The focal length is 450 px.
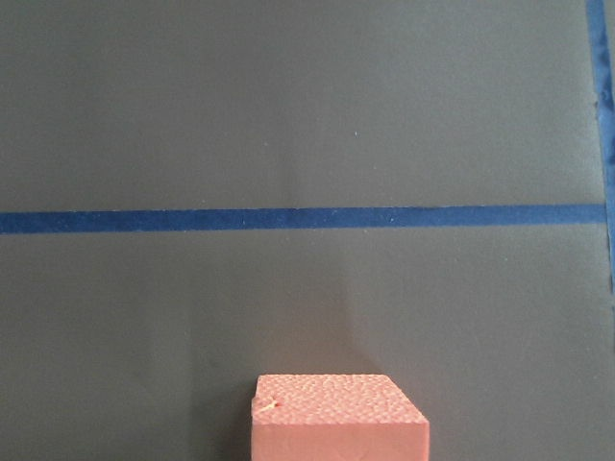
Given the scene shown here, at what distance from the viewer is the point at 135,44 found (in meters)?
0.21

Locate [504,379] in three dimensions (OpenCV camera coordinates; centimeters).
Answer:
(9.4, 7.0, 21.2)

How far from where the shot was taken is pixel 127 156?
0.682 ft

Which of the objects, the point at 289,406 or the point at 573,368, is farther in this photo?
the point at 573,368

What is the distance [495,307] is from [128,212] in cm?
17.9

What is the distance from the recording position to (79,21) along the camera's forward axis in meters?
0.21

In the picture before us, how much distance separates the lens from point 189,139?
21.0 cm

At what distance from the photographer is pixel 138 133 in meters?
0.21

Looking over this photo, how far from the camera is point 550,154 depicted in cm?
21.9

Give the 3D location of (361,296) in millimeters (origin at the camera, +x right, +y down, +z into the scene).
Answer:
(26, 30, 211)

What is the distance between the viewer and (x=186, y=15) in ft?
0.70

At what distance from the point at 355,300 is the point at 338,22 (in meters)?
0.14

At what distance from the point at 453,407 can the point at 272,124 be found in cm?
15.9

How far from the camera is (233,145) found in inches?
8.30

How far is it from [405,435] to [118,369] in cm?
13.0

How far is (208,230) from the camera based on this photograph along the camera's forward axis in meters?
0.21

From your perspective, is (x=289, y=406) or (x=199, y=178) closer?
(x=289, y=406)

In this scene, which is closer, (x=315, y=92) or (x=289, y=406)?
(x=289, y=406)

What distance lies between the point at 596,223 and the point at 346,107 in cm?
13.5

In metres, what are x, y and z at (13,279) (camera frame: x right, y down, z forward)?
(-0.134, 0.022, 0.202)

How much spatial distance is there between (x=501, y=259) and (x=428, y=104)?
83mm
